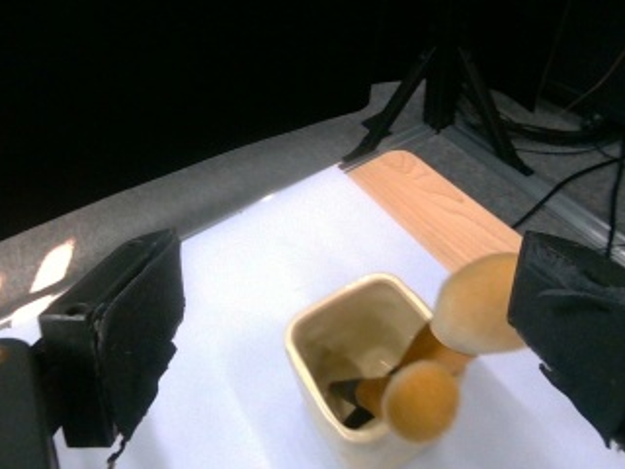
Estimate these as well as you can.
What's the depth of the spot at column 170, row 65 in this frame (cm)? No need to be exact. Looks like 104 centimetres.
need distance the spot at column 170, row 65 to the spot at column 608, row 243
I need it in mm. 1212 millimetres
